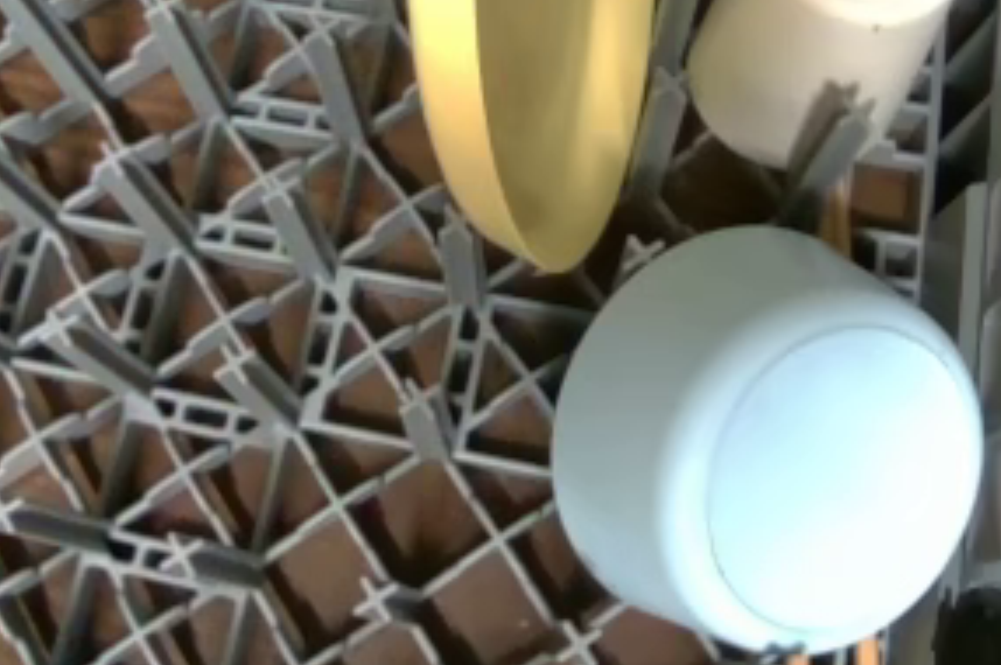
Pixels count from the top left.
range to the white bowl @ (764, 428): 27.8 centimeters
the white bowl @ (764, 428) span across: 10.8 centimeters
